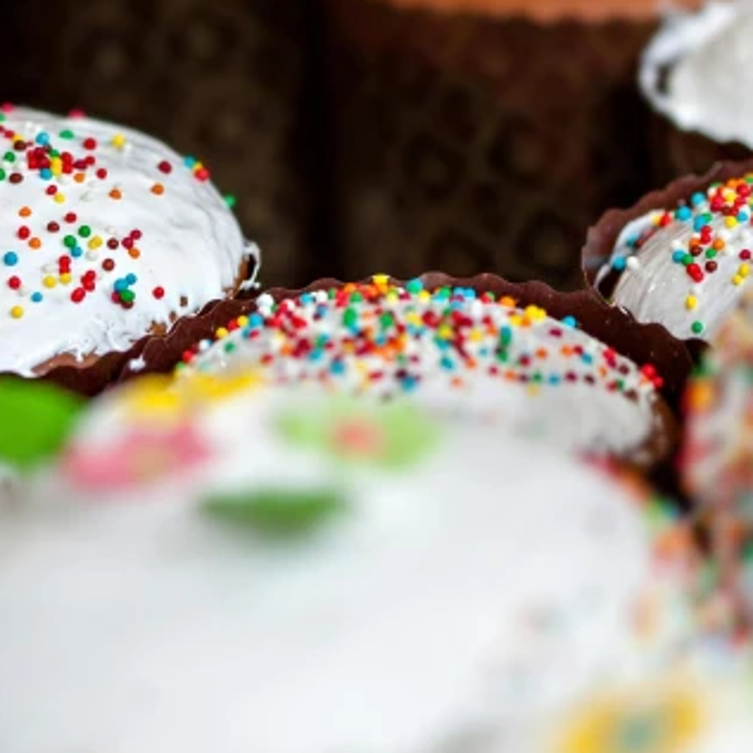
Does the green leaf garnish at pixel (13, 421) or the brown patterned paper cup at pixel (481, 136) sit farther from the camera?
brown patterned paper cup

Does the cupcake at pixel (222, 623) or the dark brown wrapper at pixel (174, 51) sit farther from the camera?
dark brown wrapper

What's the depth of the pink flower decoration at pixel (138, 459) in this frame, in millimetres? Just the number.
369

